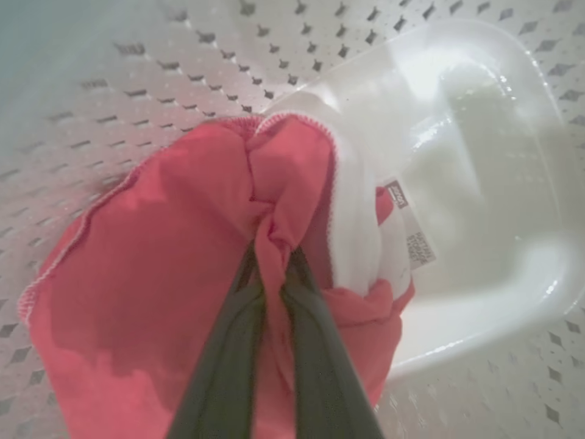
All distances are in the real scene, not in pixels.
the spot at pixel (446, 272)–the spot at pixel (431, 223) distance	35 mm
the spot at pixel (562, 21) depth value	151 mm
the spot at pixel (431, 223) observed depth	186 mm
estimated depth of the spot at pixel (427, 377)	210 mm
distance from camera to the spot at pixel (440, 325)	204 mm
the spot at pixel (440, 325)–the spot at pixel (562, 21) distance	189 mm
